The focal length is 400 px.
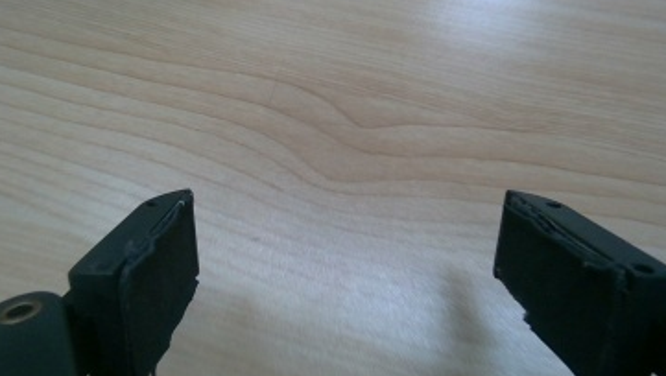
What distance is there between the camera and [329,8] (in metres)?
0.185

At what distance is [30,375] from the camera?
4.7 cm

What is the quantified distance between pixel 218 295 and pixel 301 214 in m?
0.037

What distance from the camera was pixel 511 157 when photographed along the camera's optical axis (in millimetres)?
145

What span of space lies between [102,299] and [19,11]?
0.208 metres

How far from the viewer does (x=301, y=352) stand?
0.375 feet

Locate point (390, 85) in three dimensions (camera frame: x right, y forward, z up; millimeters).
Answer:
(23, 162, 41)

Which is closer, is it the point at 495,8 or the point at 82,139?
the point at 82,139

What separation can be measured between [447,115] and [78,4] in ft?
0.612

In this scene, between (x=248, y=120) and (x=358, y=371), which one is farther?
(x=248, y=120)

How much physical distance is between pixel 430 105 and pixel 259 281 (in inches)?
3.61

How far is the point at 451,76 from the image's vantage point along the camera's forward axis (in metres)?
0.163

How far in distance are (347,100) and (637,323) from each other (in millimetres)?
116

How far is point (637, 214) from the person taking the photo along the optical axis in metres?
0.134

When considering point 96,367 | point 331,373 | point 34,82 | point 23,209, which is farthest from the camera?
point 34,82

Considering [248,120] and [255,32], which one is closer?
[248,120]

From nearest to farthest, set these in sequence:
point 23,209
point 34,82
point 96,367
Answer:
point 96,367 < point 23,209 < point 34,82

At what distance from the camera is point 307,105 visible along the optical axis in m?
0.158

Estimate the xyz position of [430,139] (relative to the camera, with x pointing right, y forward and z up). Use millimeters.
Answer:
(36, 149, 18)

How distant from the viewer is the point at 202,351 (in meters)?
0.115

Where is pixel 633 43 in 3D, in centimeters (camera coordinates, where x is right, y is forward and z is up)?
(12.2, 17.0, 5.9)

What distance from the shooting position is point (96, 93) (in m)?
0.164

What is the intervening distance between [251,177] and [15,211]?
0.087 meters
